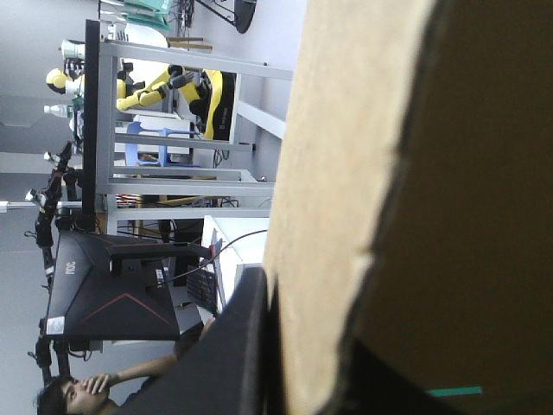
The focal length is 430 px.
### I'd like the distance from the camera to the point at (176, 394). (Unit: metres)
Approx. 0.06 m

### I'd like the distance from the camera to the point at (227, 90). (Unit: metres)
Approx. 3.22 m

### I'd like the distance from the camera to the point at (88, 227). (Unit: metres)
Approx. 1.84 m

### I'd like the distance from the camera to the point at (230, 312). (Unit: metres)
Approx. 0.09 m

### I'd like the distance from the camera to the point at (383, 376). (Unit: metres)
Approx. 0.07 m

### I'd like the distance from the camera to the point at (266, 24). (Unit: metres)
Approx. 2.81 m

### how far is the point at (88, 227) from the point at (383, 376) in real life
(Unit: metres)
Approx. 1.95 m

